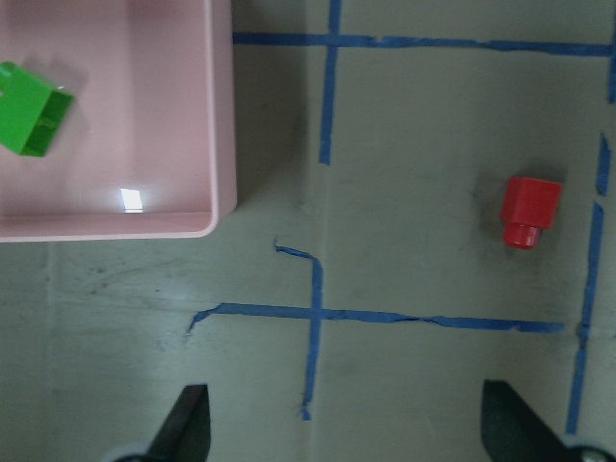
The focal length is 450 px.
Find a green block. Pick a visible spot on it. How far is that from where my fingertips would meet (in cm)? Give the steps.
Where the fingertips would meet: at (342, 392), depth ≈ 16.0 cm
Green block: at (33, 105), depth ≈ 36.4 cm
Ahead = object depth - fingertip depth = 36.4 - 16.0 = 20.4 cm
Right of the fingertips ≈ -23.8 cm
Down from the fingertips ≈ -16.0 cm
Distance = √(ahead² + right² + down²) = √(20.4² + (-23.8)² + (-16.0)²) = 35.2 cm
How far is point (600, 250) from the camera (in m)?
0.386
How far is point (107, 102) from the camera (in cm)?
39.3
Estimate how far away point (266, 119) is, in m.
0.390
